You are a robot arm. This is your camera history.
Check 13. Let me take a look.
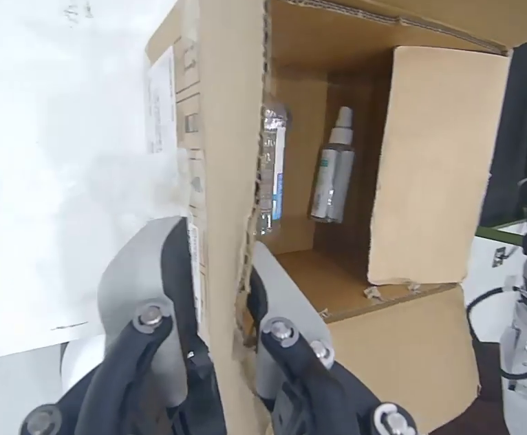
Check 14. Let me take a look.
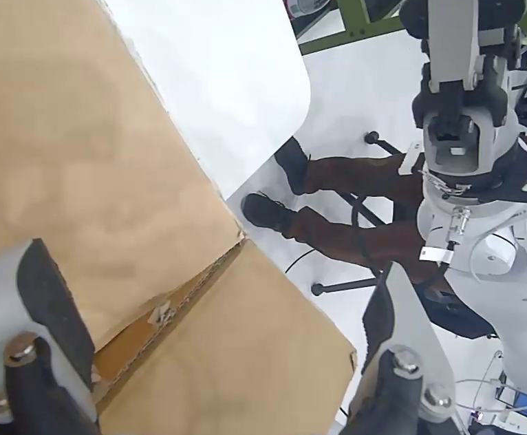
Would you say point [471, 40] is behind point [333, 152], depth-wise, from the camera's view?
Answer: Nope
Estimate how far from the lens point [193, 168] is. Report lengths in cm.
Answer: 17.9 cm
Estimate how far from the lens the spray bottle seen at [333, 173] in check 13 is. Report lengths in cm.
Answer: 39.0 cm
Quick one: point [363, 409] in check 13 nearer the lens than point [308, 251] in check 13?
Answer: Yep
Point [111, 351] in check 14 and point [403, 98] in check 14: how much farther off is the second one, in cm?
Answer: 172.9 cm
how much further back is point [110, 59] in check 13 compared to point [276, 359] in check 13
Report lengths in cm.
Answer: 21.6 cm
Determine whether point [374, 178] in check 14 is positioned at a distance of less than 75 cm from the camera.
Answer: Nope
